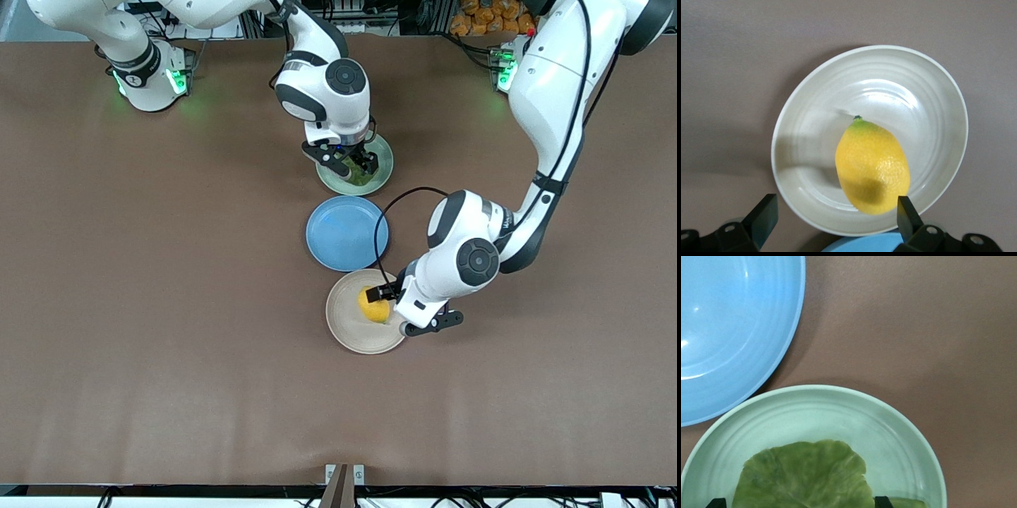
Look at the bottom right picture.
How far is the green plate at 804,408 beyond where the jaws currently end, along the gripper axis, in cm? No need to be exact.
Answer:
2 centimeters
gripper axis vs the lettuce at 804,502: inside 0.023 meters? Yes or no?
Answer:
yes
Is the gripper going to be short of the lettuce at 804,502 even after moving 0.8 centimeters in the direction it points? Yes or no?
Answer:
yes
